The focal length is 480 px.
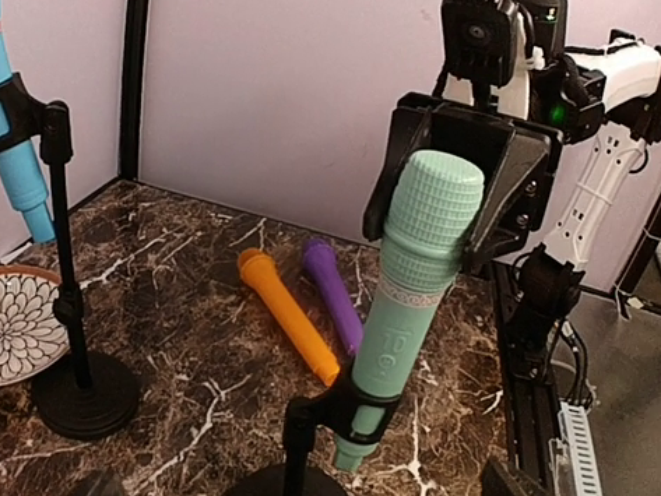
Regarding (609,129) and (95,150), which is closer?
(609,129)

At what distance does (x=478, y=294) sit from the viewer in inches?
30.14

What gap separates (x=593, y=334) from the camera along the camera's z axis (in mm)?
723

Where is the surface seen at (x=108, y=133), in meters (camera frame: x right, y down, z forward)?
(-0.413, -0.215, 0.811)

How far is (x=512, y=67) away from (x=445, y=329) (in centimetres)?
49.8

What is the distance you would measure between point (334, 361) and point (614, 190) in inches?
16.10

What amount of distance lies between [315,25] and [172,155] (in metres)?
0.38

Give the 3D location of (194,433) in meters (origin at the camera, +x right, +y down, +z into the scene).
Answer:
(-0.132, 0.185, 0.439)

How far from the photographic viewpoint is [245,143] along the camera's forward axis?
85.4 cm

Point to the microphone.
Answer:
(411, 285)

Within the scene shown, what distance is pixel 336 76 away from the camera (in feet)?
2.51

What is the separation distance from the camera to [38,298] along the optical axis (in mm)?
516

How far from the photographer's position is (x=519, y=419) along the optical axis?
53.8 centimetres

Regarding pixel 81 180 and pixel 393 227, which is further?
pixel 81 180

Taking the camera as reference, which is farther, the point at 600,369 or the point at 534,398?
the point at 600,369

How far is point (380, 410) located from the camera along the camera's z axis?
26.7cm

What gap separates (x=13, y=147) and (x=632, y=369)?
2.807 ft

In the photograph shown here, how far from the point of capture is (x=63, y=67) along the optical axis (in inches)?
24.49
